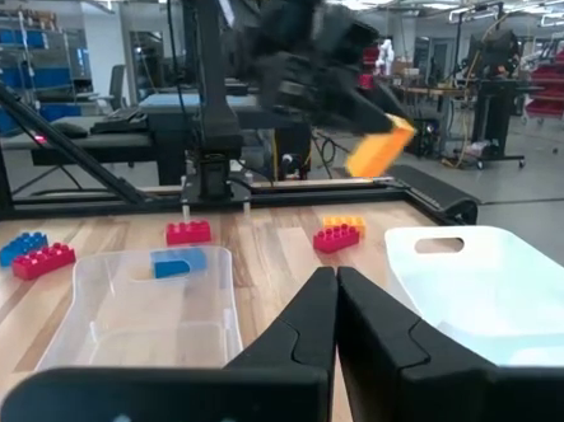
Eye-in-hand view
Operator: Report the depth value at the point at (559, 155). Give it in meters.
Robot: about 5.06 m
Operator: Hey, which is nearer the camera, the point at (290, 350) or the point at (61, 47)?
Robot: the point at (290, 350)
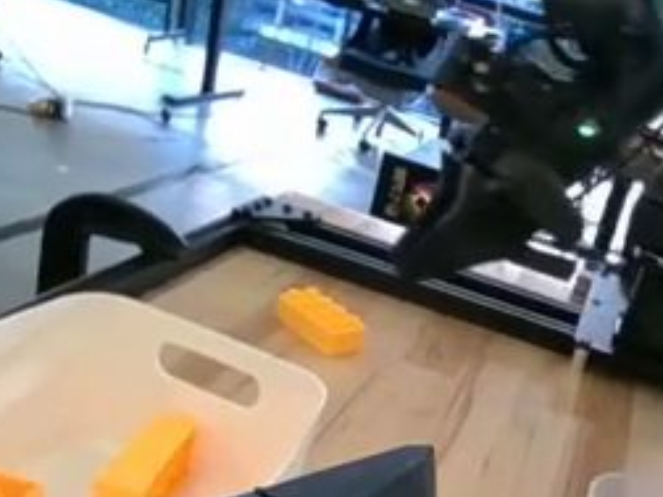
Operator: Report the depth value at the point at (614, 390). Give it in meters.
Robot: about 0.65 m
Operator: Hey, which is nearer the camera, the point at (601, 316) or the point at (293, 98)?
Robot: the point at (601, 316)
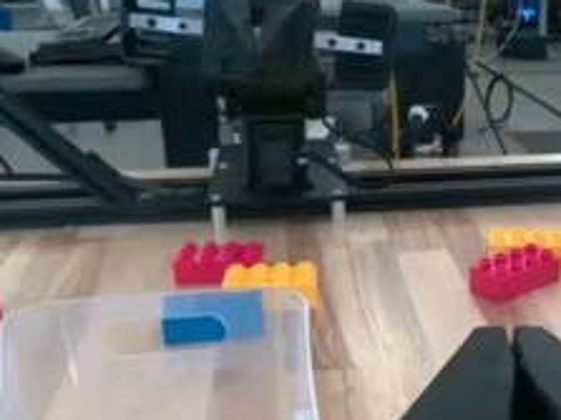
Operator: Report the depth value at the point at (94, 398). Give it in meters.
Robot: about 0.42 m
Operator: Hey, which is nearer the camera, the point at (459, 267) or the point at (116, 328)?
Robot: the point at (116, 328)
